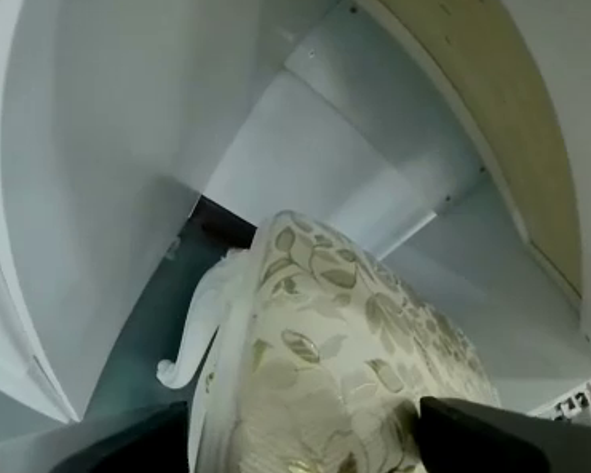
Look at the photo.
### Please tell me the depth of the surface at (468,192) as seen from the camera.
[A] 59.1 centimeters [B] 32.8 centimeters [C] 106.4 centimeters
[A] 59.1 centimeters

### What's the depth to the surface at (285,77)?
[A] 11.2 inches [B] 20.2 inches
[B] 20.2 inches

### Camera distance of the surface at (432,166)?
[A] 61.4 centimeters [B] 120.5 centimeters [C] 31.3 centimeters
[A] 61.4 centimeters

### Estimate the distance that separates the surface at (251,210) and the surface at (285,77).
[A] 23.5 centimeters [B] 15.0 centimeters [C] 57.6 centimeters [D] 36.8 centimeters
[D] 36.8 centimeters

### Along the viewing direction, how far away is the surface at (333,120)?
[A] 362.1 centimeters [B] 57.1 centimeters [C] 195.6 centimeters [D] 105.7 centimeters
[B] 57.1 centimeters

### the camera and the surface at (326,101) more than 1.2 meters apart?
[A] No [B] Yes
[A] No

